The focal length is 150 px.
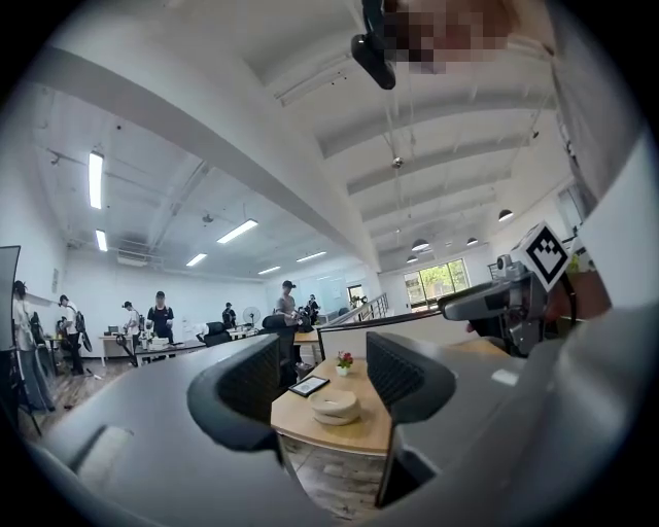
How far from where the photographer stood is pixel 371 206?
15.726 feet

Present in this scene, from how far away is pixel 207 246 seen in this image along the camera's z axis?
4.714 m

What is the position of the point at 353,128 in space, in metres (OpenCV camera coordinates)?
(0.470, -2.239, 2.108)

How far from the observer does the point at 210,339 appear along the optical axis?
5.417 ft

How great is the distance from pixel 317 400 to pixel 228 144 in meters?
1.394

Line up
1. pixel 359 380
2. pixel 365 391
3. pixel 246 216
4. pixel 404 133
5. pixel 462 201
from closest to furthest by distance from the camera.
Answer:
pixel 365 391
pixel 359 380
pixel 404 133
pixel 246 216
pixel 462 201

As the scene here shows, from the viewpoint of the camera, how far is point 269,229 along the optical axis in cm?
475.7

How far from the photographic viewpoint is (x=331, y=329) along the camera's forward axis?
49.49 inches

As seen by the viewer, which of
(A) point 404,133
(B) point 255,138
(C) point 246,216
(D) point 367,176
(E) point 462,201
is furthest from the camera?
(E) point 462,201

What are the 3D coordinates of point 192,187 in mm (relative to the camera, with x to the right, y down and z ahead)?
(-2490, -1379, 2204)

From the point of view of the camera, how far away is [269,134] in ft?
3.486

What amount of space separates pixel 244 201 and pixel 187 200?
4.230 ft

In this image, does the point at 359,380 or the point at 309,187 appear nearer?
the point at 359,380

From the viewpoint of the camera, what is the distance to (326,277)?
671.2cm

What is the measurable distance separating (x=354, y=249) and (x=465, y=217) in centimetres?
617.2

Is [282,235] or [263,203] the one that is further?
[282,235]

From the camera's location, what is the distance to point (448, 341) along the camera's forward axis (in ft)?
2.788

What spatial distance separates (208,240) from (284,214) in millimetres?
2774

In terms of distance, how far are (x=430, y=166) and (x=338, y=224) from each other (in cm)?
304.7

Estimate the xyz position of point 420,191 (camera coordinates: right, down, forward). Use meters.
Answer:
(3.053, -2.246, 4.303)

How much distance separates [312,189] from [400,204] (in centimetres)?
416.4

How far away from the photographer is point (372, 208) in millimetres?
4916
